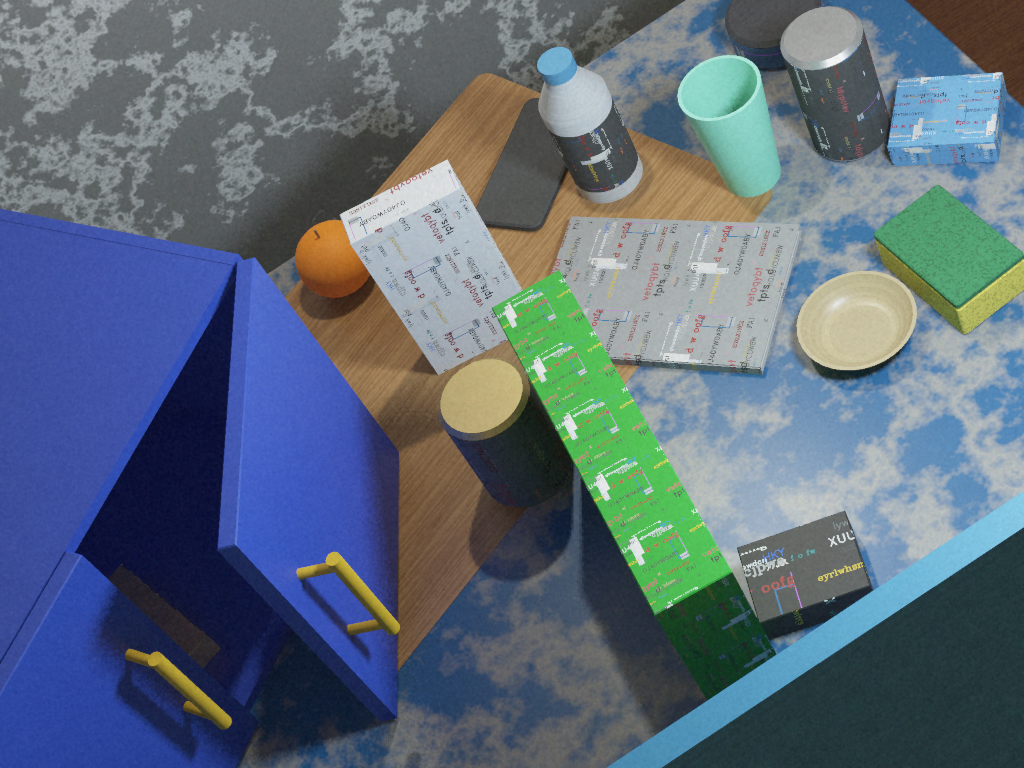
How far is pixel (1018, 431) from me, looking through this camera? Measure in metres. Number only.
1.43
Determine the distance from pixel (1018, 431) to the box at (805, 574). Measure in metres. Number only.
0.19
Range to the cup at (738, 132)? Measure in metres. Number only.
1.56
How far is the cup at (738, 132) from the can at (836, 83)? Measure in metres. Number only.
0.09
Looking at this photo, what's the depth of the box at (805, 574)? Measure in metres. Number only.
1.39
Please compare pixel (419, 167) and the bowl at (856, 320) and say which is nearer to the camera.
bowl at (856, 320)
Quick check: how far is the bowl at (856, 320) from pixel (232, 55)? Measure in metres. Number only.
0.79
